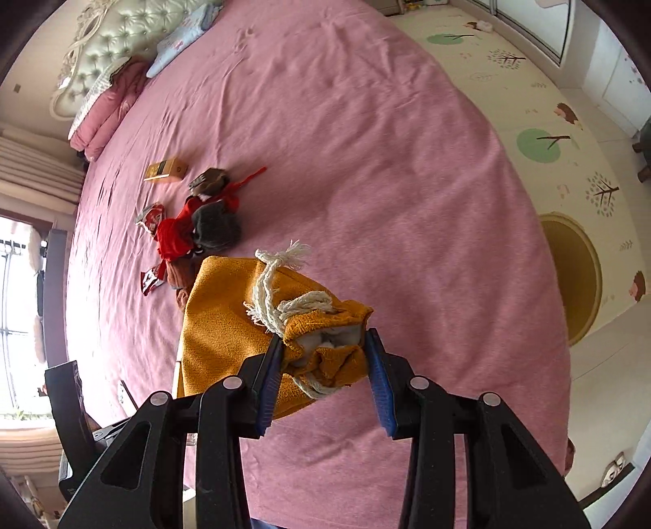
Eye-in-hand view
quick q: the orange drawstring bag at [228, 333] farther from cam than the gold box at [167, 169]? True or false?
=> false
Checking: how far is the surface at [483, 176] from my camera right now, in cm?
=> 20 cm
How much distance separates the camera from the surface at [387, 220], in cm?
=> 24 cm
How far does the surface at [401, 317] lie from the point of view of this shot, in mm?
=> 218 mm
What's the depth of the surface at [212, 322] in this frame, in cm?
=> 16 cm
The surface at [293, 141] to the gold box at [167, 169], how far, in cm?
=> 27 cm
